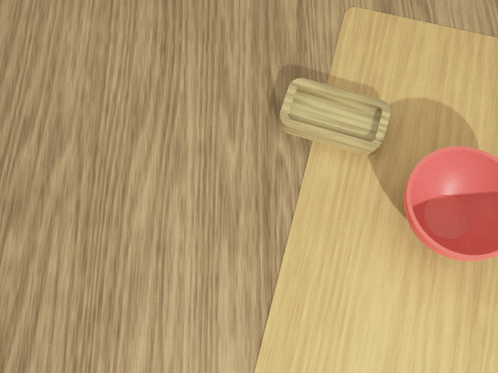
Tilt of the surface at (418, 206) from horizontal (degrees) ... 43°
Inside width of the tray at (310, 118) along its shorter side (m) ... 0.044 m
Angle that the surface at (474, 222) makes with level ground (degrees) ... 40°
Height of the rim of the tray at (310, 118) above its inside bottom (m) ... 0.008 m
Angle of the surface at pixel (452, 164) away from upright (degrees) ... 25°
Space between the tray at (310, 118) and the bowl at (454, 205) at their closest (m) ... 0.049 m
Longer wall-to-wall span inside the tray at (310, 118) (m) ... 0.096 m
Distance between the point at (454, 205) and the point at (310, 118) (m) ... 0.176 m
